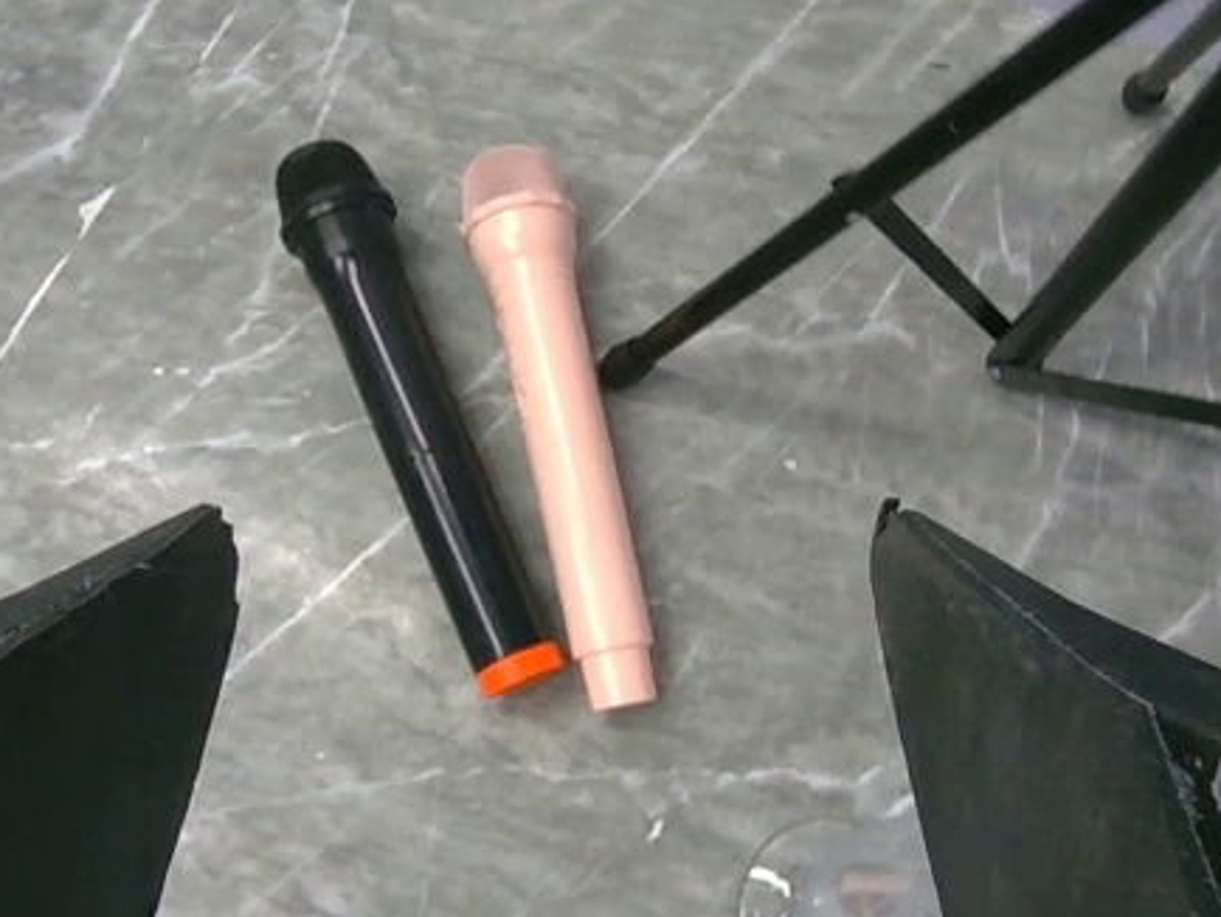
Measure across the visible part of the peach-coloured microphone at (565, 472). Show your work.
True span ≈ 23.0 cm
Endpoints: (506, 146), (608, 708)
Apparent span = √((608 − 506)² + (708 − 146)²) = 571 px
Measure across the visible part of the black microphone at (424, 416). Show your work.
True span ≈ 24.1 cm
Endpoints: (304, 145), (540, 677)
Apparent span = √((540 − 304)² + (677 − 145)²) = 582 px
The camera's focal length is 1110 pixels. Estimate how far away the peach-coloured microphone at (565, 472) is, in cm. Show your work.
Distance = focal length × true span / apparent span = 1110 × 23.0 / 571 = 44.7 cm
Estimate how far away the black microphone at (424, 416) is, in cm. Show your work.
Distance = focal length × true span / apparent span = 1110 × 24.1 / 582 = 46.0 cm
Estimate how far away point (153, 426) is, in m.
0.469
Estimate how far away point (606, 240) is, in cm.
49.9
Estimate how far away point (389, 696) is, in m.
0.429
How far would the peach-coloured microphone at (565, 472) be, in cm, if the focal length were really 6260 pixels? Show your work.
Distance = focal length × true span / apparent span = 6260 × 23.0 / 571 = 252.2 cm
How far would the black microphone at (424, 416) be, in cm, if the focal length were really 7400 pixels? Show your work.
Distance = focal length × true span / apparent span = 7400 × 24.1 / 582 = 306.4 cm
